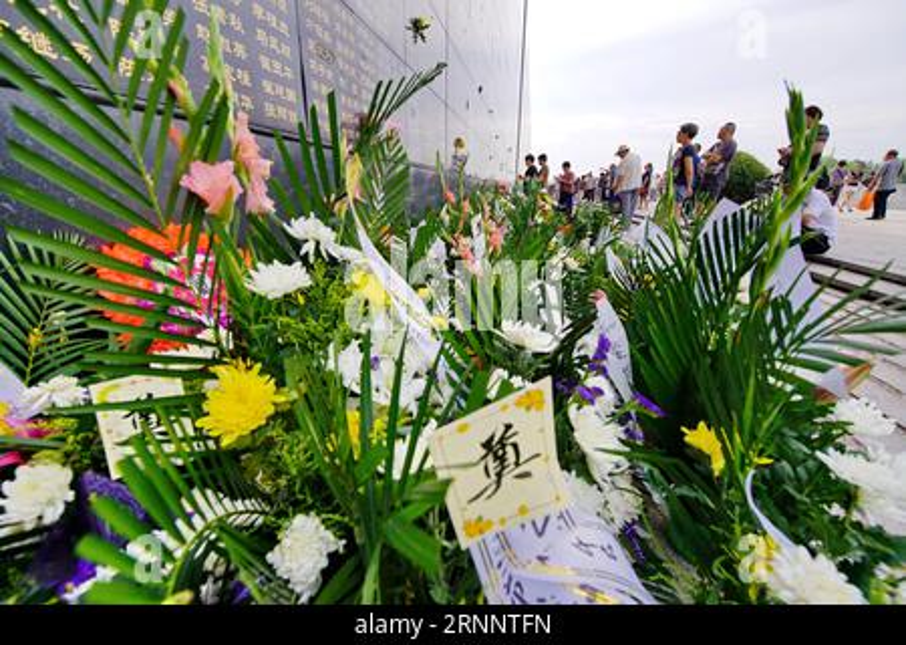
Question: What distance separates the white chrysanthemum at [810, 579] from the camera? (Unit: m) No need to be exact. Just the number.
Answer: 0.56

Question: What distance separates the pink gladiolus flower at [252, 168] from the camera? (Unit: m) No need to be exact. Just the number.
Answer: 0.82

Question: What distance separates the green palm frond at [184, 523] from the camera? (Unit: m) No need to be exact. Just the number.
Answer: 0.61

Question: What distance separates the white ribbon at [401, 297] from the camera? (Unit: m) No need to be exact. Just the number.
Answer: 0.89

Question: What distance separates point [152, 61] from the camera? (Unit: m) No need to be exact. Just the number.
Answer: 0.67

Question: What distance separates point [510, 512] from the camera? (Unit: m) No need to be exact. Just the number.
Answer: 0.63

